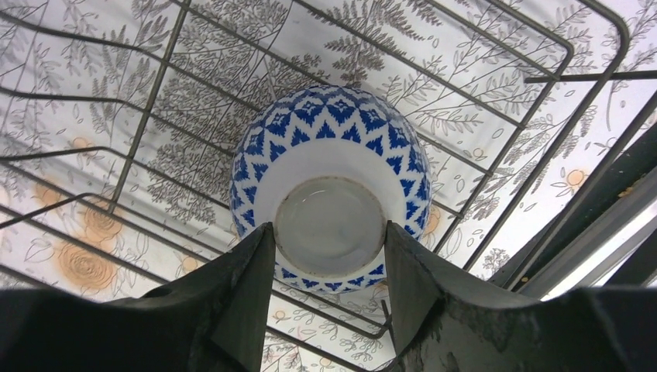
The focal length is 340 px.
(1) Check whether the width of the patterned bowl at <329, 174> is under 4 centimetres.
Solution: no
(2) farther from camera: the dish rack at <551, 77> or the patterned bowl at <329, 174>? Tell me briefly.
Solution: The dish rack is more distant.
